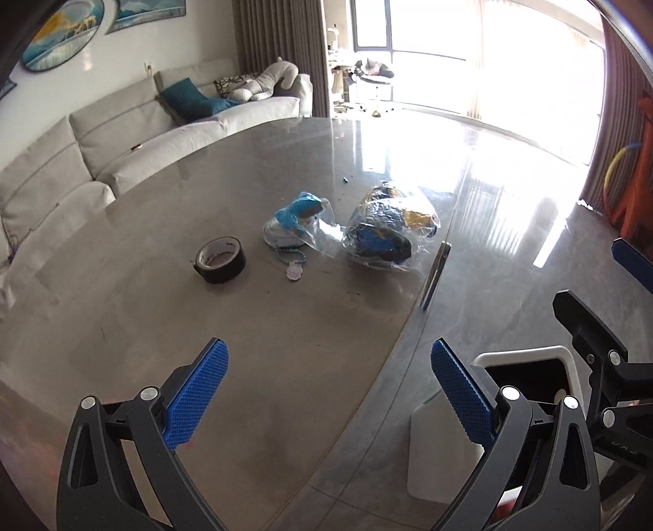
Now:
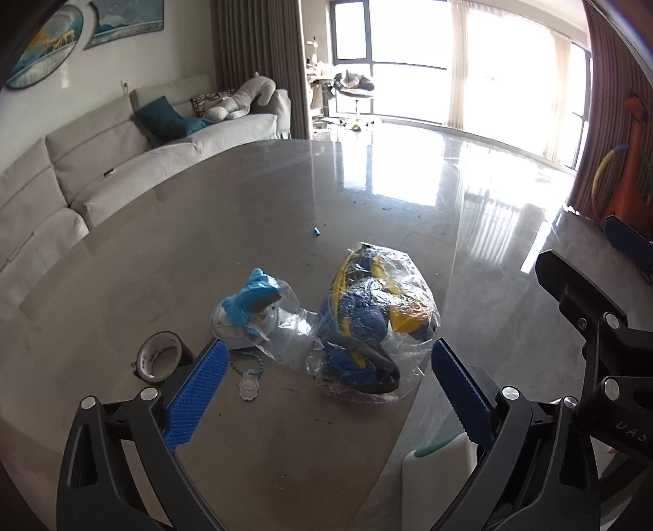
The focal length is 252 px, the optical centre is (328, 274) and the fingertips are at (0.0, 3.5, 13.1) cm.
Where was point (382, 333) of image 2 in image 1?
[399, 223]
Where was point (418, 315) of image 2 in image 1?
[425, 216]
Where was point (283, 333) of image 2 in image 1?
[323, 235]
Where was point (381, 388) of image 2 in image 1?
[398, 255]
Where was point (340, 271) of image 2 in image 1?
[367, 194]
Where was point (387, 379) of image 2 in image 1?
[401, 248]
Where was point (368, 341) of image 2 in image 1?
[388, 224]
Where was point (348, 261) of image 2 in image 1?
[373, 189]
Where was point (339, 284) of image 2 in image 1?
[366, 200]
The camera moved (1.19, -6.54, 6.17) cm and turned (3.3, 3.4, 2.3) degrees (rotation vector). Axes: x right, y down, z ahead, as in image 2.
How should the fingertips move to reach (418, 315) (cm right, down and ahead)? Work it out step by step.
Same point in image 1: (425, 216)
Lens distortion: too large to triangulate
Estimated depth ≈ 14.9 cm
Right of the camera ≈ 5.6 cm
Down from the camera ≈ 2.6 cm
From the fingertips = (right, down, depth) - fingertips = (5.6, 2.6, 14.9) - (0.0, 3.5, 13.1) = (5.6, -0.9, 1.8) cm
If I closed now, would that point be between the fingertips? no
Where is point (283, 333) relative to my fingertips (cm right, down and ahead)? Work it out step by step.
Same point in image 1: (323, 235)
Lens distortion: small
Corrected for the turn = (323, 235) rotated by (-3.3, -3.4, -2.3) degrees = (307, 250)
Disparity in y = 250 - 333 = -83 px
Pixels from centre = 250 - 274 = -24 px
Depth = (focal length · move down - pixels from centre · move ahead) / disparity = (252 · (-6.54) - (-24) · 6.17) / (-83) = (-1648.08 - (-148.08)) / (-83) = -1500 / (-83) = 18.1 cm
Right of the camera ≈ -3.3 cm
Down from the camera ≈ 4.4 cm
From the fingertips = (right, down, depth) - fingertips = (-3.3, 4.4, 18.1) - (0.0, 3.5, 13.1) = (-3.3, 0.9, 5.0) cm
If I closed now, would that point be between the fingertips? no
